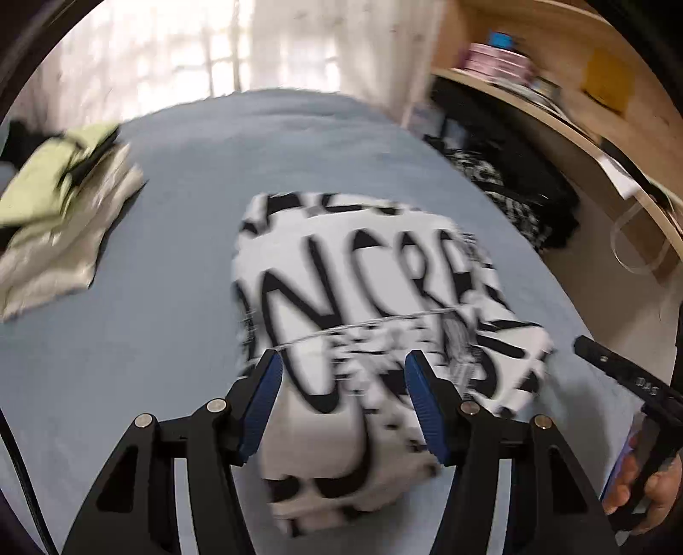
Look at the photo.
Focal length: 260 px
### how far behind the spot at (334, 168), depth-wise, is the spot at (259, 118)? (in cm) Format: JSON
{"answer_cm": 12.2}

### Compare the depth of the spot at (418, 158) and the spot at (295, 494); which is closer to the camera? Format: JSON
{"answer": "spot at (295, 494)"}

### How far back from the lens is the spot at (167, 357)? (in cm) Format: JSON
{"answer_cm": 18.4}

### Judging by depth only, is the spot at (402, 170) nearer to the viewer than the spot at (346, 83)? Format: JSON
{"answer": true}

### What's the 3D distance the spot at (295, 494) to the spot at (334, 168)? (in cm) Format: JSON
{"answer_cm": 45.2}

